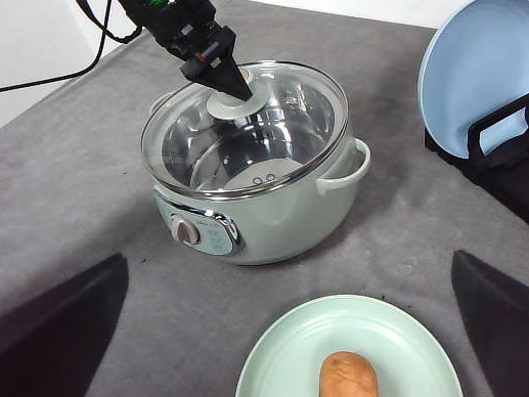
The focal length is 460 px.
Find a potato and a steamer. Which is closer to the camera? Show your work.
Potato: pixel (348, 381), depth ≈ 39.3 cm
Steamer: pixel (261, 209), depth ≈ 46.1 cm
Comparison: 39.3 < 46.1
Closer to the camera: potato
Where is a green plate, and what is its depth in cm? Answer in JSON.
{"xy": [384, 332], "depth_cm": 46.0}
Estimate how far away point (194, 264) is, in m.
0.569
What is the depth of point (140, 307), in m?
0.541
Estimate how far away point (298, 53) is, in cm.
87.1
